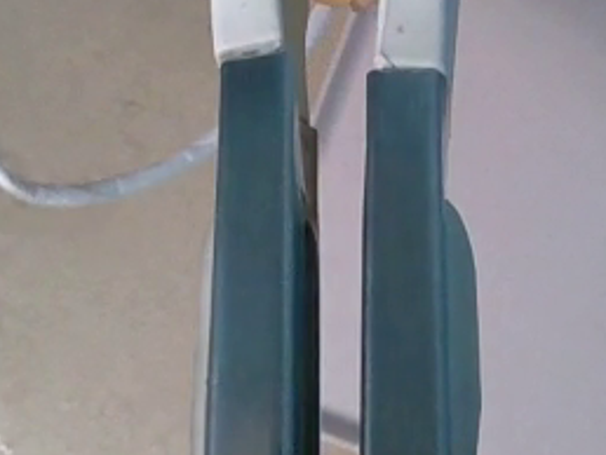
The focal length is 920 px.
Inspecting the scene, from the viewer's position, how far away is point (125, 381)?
14.12 inches

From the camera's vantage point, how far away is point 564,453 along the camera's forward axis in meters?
0.335

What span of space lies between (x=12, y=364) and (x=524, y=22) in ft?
0.799

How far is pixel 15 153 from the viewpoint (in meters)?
0.379

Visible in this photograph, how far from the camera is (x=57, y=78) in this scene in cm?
38.3

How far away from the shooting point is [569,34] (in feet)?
1.185

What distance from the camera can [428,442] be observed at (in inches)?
3.24

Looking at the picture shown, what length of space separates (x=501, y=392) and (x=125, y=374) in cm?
14.4

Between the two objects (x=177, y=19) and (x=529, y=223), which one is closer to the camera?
(x=529, y=223)

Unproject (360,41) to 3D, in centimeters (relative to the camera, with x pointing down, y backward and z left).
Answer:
(-7.4, -36.6, -2.3)

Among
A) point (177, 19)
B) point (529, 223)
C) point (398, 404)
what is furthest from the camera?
point (177, 19)

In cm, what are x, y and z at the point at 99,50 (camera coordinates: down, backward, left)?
(-7.3, -38.3, 8.4)

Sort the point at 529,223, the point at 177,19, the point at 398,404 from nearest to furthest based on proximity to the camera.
the point at 398,404
the point at 529,223
the point at 177,19

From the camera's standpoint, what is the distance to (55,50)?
385 mm

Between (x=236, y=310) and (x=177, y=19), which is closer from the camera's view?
(x=236, y=310)

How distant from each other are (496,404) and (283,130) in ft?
0.880

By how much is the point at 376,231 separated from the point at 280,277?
0.010 m

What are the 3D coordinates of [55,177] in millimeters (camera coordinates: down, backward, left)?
(-20, -376, 100)

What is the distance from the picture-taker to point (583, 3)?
0.363 metres

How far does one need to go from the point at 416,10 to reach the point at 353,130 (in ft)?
0.870

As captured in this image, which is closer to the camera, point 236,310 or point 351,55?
point 236,310

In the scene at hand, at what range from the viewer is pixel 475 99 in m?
0.360

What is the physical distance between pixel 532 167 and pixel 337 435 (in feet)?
0.413
